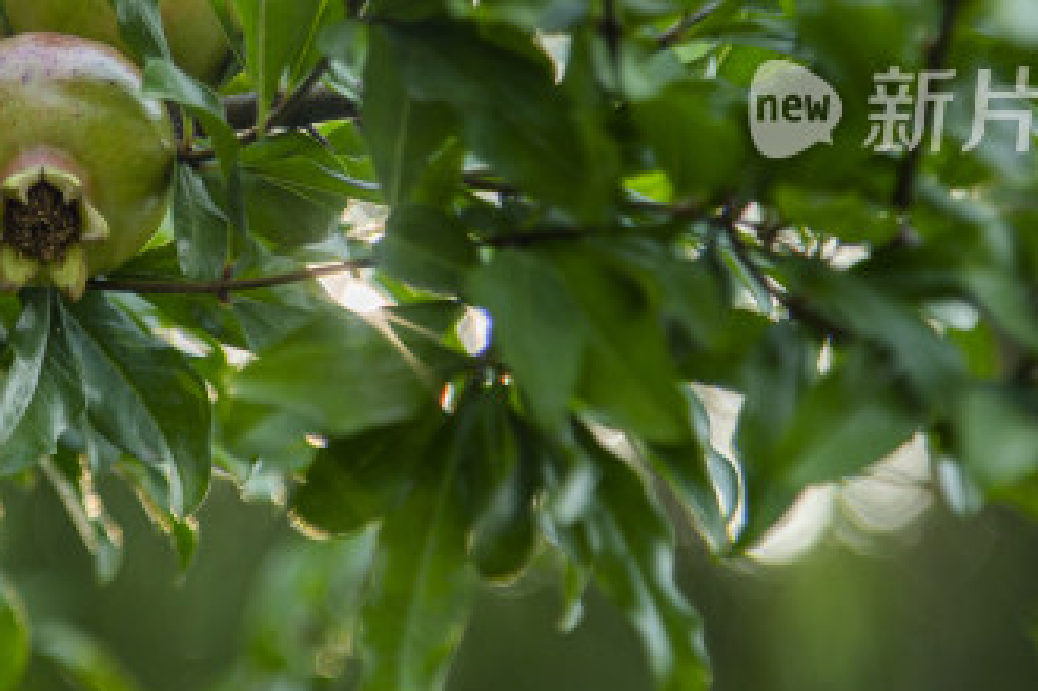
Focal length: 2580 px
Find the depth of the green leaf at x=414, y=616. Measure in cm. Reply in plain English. Measured from the camera, the green leaf at x=414, y=616 is 46.0 centimetres away.
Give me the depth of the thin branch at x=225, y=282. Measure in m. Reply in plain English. From the lens, the thin branch at x=225, y=282 is about 0.473 metres away.
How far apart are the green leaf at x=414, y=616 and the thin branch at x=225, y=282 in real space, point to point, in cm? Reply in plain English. The real-world distance between the green leaf at x=414, y=616 and the thin branch at x=225, y=282 is approximately 6.9 centimetres.
